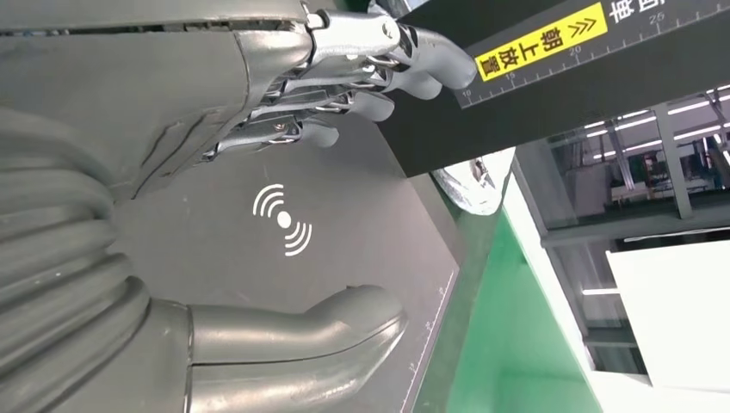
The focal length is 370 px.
The distance from the camera to the spot at column 281, row 305 is 26.0 cm.
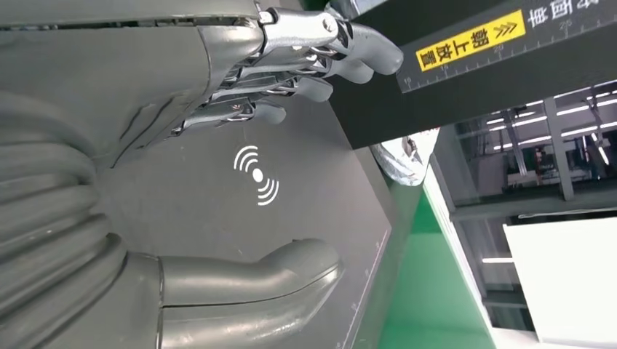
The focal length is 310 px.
The distance from the camera to the spot at column 104, row 187 is 17.8 cm.
